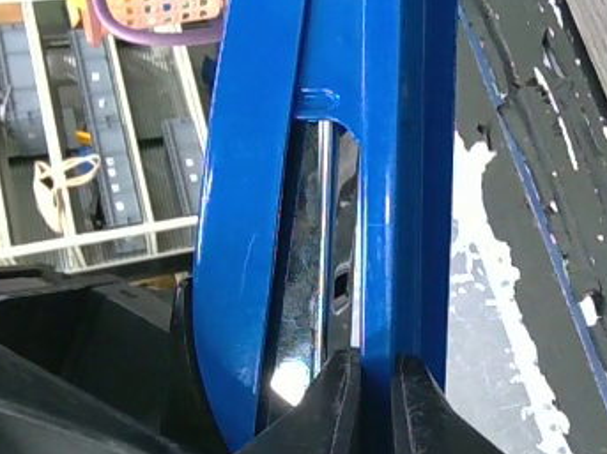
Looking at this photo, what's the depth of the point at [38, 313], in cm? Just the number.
19.6
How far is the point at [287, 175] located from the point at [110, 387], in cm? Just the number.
9.2
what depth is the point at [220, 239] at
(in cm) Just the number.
14.9
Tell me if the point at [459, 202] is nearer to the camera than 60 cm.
Yes.
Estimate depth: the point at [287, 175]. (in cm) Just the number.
14.4
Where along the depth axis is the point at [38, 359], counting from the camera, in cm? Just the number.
19.7
